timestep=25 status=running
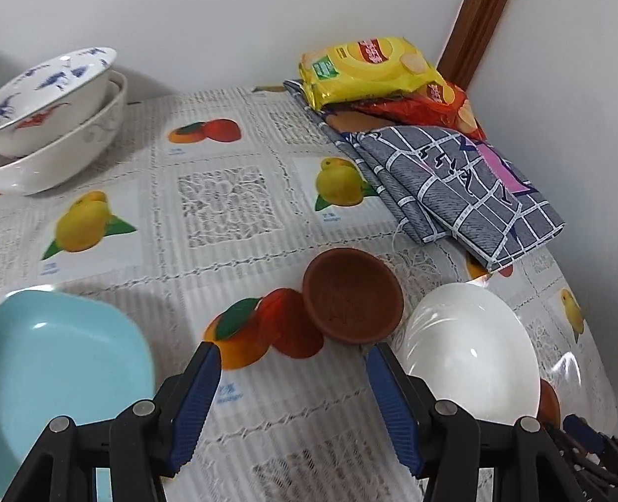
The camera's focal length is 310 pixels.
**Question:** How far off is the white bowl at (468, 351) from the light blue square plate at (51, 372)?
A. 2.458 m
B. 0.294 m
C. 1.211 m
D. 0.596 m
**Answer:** B

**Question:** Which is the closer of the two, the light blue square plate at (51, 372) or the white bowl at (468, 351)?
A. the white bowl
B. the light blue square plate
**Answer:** B

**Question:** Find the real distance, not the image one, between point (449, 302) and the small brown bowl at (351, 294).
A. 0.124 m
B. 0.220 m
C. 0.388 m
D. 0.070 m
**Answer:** D

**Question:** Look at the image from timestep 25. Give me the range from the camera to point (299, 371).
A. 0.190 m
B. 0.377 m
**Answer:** A

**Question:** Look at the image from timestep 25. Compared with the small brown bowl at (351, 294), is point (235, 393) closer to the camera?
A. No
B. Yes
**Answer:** B

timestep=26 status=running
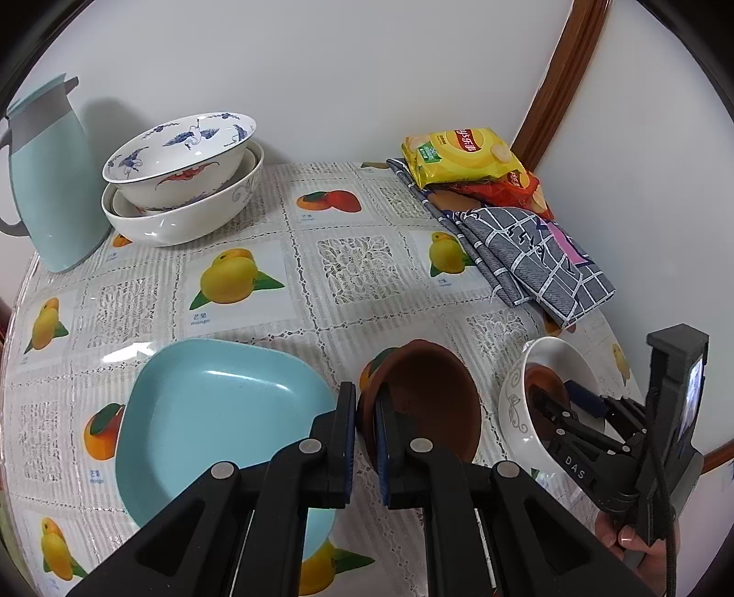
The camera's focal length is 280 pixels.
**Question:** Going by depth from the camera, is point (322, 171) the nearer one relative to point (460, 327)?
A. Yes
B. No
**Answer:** B

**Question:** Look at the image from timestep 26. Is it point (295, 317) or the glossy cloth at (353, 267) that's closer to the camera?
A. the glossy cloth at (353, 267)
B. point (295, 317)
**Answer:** B

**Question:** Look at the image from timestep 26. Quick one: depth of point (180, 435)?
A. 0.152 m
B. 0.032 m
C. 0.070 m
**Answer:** A

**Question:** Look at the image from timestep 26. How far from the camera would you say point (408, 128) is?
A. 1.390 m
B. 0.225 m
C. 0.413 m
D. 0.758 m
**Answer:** C

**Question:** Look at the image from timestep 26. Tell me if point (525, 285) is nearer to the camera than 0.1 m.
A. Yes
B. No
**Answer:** B

